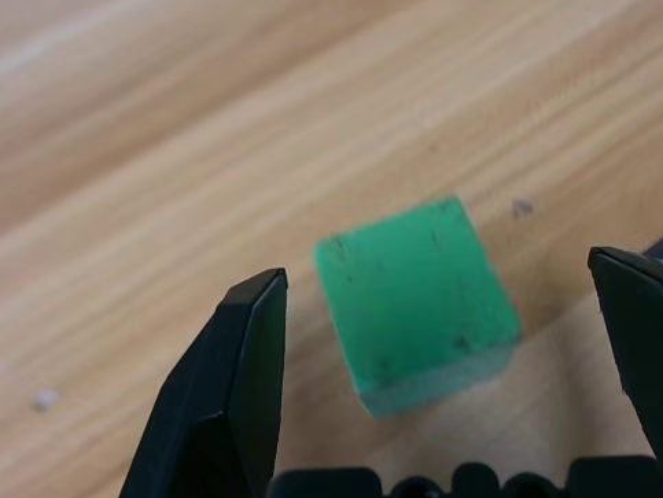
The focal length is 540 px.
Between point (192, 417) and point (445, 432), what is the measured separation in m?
0.092

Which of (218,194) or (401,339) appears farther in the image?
(218,194)

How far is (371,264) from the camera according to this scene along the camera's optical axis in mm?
131

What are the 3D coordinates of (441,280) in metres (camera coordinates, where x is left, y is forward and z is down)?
(-0.026, 0.127, 0.007)

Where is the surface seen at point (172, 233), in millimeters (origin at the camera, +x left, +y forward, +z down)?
(55, 193, -5)

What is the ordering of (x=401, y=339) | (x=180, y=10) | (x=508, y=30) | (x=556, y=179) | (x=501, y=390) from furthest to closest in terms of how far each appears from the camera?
(x=180, y=10) → (x=508, y=30) → (x=556, y=179) → (x=501, y=390) → (x=401, y=339)

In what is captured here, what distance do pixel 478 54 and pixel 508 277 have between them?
0.095m

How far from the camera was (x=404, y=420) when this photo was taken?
0.151 m

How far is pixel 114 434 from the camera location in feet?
0.537

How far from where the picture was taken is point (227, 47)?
23.0cm

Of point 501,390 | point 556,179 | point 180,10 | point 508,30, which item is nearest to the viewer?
point 501,390

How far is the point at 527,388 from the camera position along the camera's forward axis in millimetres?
150

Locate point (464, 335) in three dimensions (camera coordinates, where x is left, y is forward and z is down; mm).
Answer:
(-30, 120, 19)

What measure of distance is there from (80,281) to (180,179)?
4.9 centimetres

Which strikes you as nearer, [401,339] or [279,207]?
[401,339]

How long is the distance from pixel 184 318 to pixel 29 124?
11.5 cm

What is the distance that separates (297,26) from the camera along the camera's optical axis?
0.752 feet

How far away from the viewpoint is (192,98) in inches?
8.66

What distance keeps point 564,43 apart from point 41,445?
0.227m

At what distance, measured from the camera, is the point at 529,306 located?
0.160 meters

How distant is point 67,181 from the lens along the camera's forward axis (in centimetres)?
21.0

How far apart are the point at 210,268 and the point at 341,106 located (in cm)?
7.8
